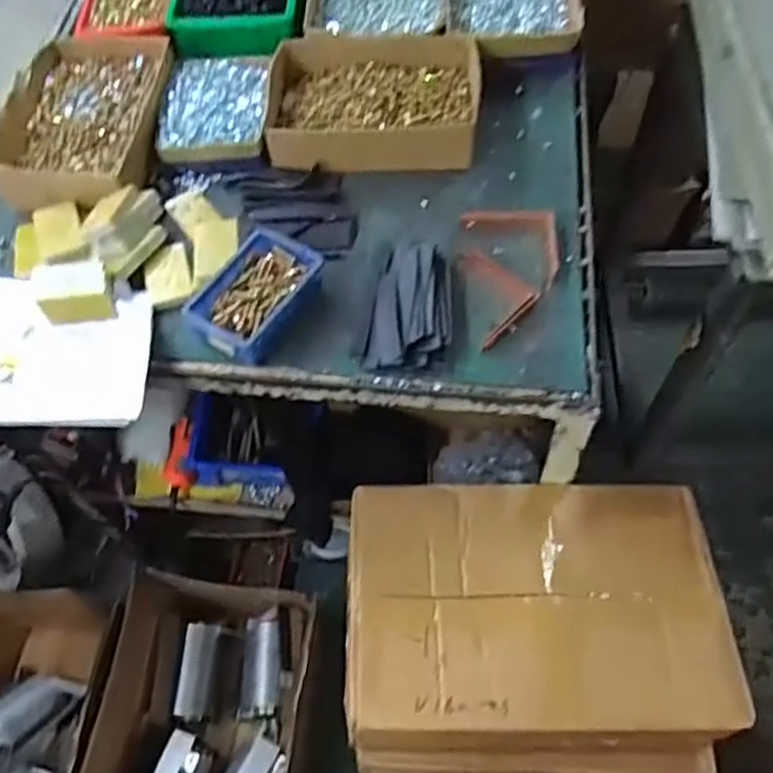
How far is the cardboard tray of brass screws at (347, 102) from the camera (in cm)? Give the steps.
Endpoints: (266, 104), (480, 105)
Actual size ≈ 28.0 cm
Size in the image = √((480 − 266)² + (105 − 104)²) = 214 px
Focal length ≈ 740 px
Depth = focal length × actual size ÷ size in the image = 740 × 28.0 ÷ 214 = 96.8 cm
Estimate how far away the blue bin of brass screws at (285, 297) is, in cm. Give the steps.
Endpoints: (295, 241), (212, 348)
Actual size ≈ 15.0 cm
Size in the image = √((295 − 212)² + (348 − 241)²) = 135 px
Depth = focal length × actual size ÷ size in the image = 740 × 15.0 ÷ 135 = 82.2 cm
